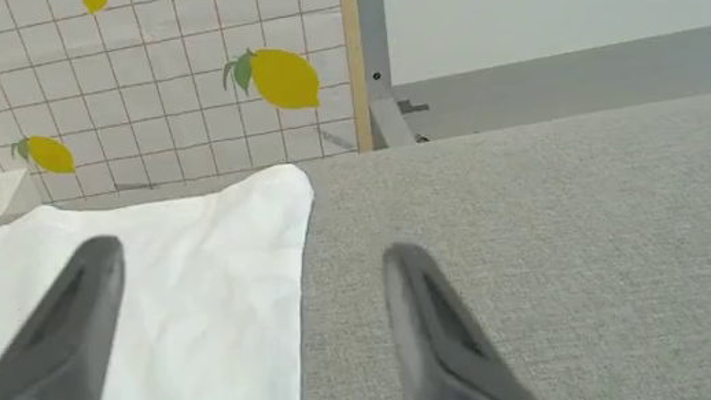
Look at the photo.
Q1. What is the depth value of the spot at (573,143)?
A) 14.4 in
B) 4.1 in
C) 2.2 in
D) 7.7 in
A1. A

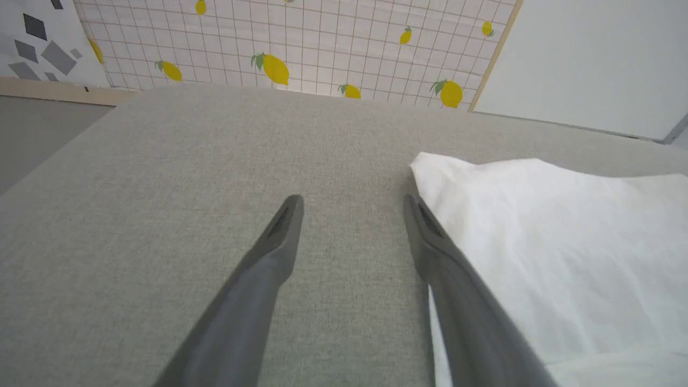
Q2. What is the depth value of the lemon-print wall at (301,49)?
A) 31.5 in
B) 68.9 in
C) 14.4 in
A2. A

